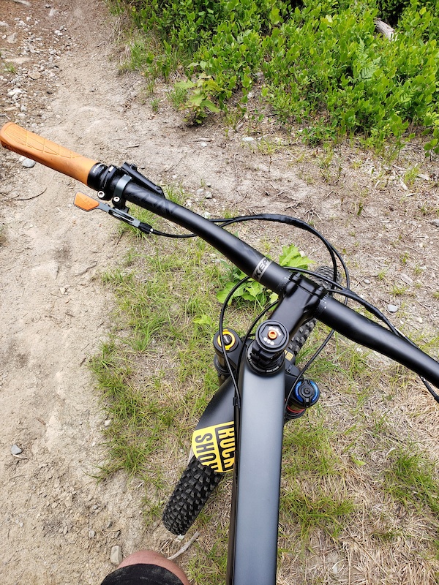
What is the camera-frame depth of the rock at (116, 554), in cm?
120.3
